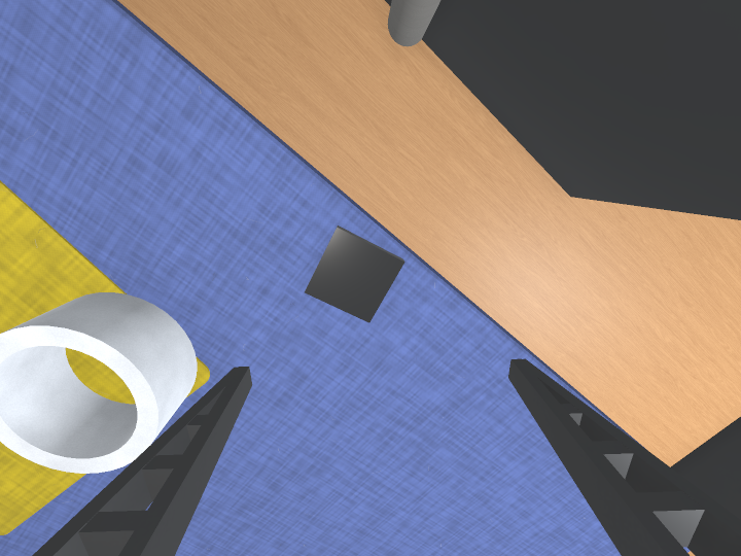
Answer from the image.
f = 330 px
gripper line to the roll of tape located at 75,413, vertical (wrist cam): 9.8 centimetres down
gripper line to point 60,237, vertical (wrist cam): 1.6 centimetres up
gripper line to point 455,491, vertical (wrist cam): 20.6 centimetres down
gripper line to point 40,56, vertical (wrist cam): 11.2 centimetres up
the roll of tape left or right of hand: Left
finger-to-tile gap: 11.5 centimetres
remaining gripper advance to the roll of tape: 9.7 centimetres
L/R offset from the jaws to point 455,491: 7.2 centimetres right
